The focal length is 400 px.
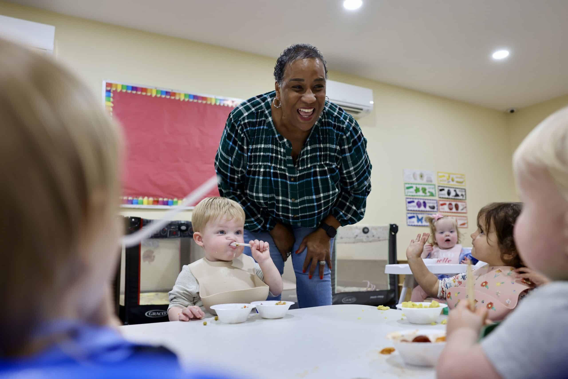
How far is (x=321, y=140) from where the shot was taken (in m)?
1.70

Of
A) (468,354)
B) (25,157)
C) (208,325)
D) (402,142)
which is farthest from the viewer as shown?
(402,142)

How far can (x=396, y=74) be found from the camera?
446 centimetres

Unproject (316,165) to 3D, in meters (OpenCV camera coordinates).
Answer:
(0.14, -0.10, 1.68)

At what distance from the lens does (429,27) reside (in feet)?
11.5

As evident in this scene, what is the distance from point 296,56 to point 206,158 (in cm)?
213

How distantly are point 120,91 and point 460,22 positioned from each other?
9.53 ft

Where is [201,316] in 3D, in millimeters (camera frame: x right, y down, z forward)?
(-235, 363, 1149)

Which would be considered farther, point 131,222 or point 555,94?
point 555,94

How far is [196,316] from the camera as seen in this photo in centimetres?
115

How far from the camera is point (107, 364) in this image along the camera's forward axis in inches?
11.8

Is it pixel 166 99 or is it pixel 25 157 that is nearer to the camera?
pixel 25 157

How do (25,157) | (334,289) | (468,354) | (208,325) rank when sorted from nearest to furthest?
(25,157) < (468,354) < (208,325) < (334,289)

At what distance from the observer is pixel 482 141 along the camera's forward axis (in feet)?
18.2

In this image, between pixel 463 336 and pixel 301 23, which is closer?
pixel 463 336

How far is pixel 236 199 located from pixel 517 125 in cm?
543

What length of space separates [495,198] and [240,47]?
159 inches

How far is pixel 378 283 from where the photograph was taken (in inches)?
119

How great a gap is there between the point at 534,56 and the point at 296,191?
12.2 ft

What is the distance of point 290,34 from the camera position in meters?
3.55

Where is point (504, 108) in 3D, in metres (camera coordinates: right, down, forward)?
(3.10, -1.14, 5.65)

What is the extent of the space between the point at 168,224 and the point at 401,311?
174 centimetres

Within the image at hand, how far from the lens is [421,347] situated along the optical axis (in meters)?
0.63
